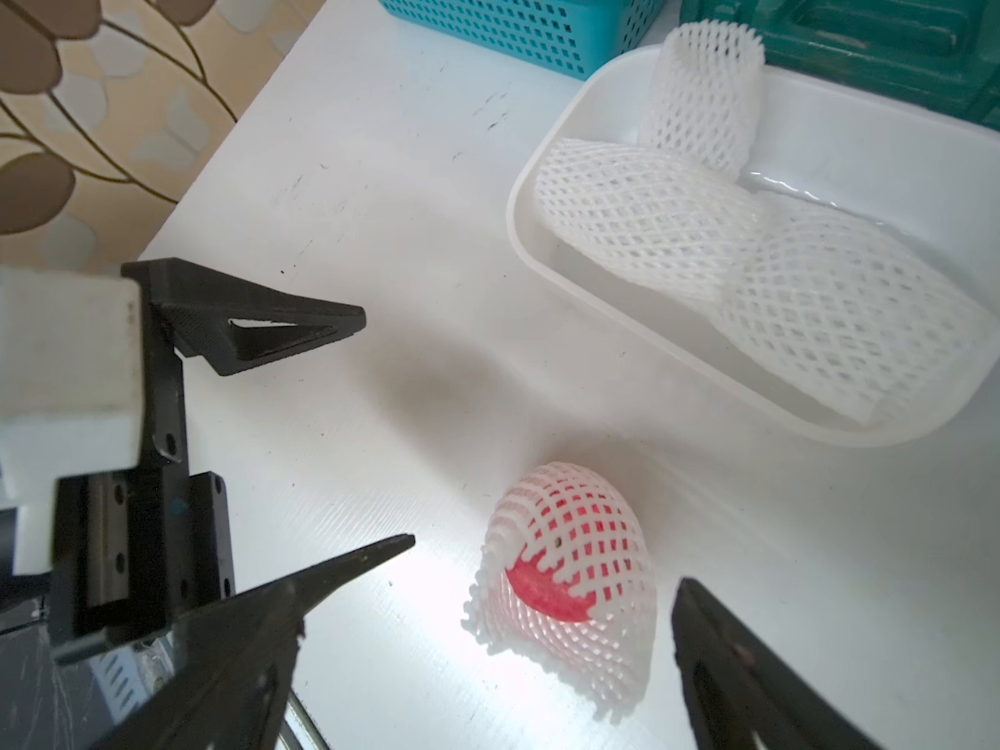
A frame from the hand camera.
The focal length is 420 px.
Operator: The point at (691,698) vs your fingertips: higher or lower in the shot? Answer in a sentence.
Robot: In the shot, the point at (691,698) appears lower than the fingertips.
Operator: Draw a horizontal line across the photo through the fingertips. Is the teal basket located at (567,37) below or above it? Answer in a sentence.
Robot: In the photo, the teal basket located at (567,37) is above the fingertips.
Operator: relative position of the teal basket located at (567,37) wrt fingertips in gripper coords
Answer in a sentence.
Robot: The three-part move needed to put the fingertips on the teal basket located at (567,37) is 62 mm right, 153 mm up and 318 mm forward.
